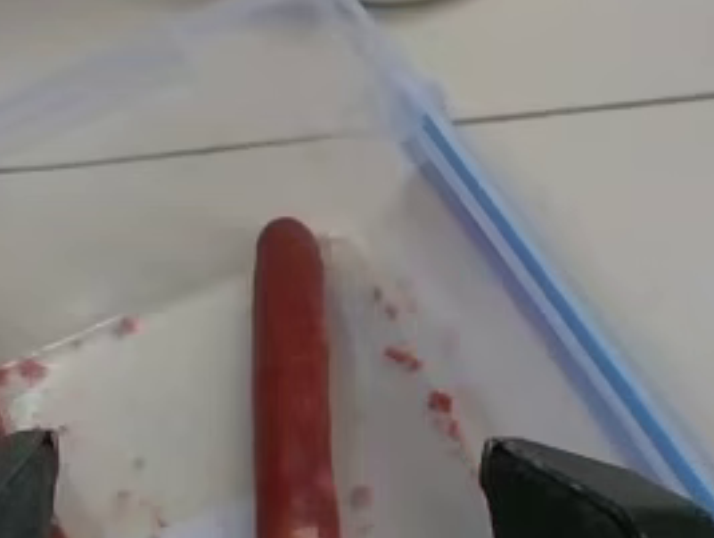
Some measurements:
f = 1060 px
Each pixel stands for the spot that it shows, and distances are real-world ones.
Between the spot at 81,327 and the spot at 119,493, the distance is 0.058 m.
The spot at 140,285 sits 0.280 m from the camera.
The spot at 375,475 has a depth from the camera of 0.229 m.
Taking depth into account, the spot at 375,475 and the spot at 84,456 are 0.072 m apart.
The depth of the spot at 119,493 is 0.236 m.
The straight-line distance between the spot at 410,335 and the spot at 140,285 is 0.077 m.
